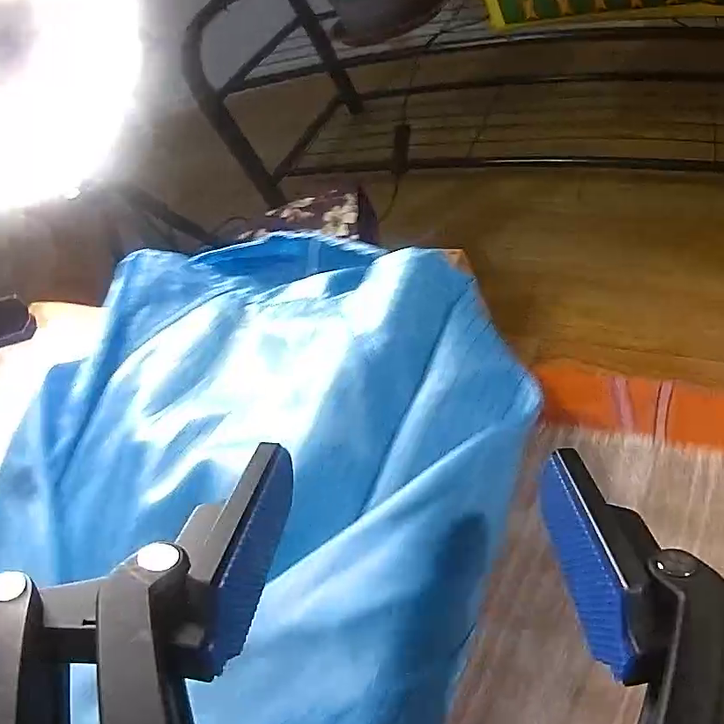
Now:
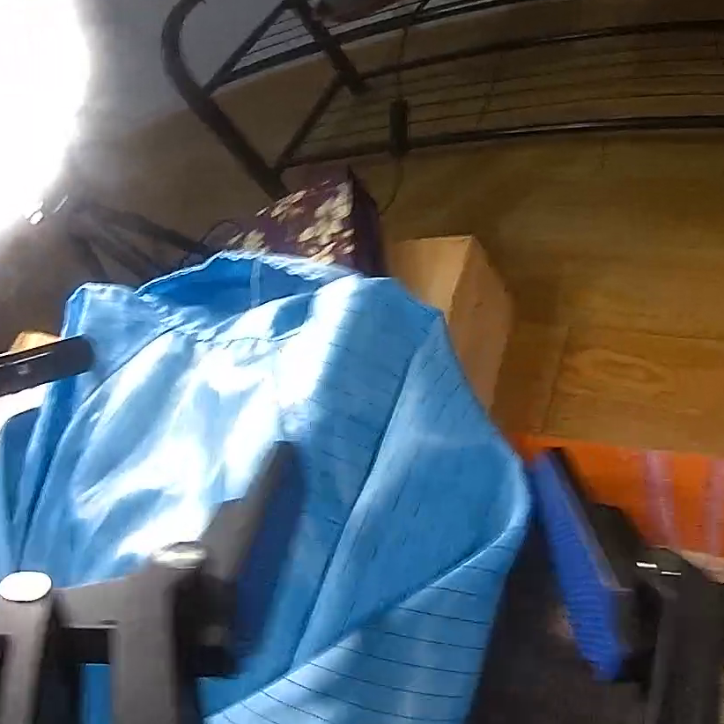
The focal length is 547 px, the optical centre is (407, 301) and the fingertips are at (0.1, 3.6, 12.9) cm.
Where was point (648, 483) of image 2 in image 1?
[612, 395]
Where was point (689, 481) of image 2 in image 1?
[643, 394]
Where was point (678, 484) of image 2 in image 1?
[634, 396]
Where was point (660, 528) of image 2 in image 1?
[622, 422]
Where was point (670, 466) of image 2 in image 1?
[629, 385]
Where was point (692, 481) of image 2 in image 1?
[645, 395]
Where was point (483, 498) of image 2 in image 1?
[505, 394]
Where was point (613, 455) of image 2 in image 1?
[587, 375]
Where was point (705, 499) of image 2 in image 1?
[654, 405]
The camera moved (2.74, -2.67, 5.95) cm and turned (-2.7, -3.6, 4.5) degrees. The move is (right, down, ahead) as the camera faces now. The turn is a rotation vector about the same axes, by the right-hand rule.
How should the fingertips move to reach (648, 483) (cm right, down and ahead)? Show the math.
Match in image 1: (612, 395)
Lens distortion: too large to triangulate
Depth by eye: about 12.0 cm
Right of the camera: about 5.9 cm
Down from the camera: about 4.5 cm
Offset = (right, down, depth) - fingertips = (5.9, 4.5, 12.0) - (0.1, 3.6, 12.9) = (5.8, 0.9, -0.9) cm
Would closing now pinch that exact spot? no
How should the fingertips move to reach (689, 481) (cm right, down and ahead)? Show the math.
Match in image 1: (643, 394)
Lens distortion: too large to triangulate
Depth by eye: about 11.6 cm
Right of the camera: about 6.9 cm
Down from the camera: about 4.4 cm
Offset = (right, down, depth) - fingertips = (6.9, 4.4, 11.6) - (0.1, 3.6, 12.9) = (6.8, 0.8, -1.3) cm
Would closing now pinch that exact spot? no
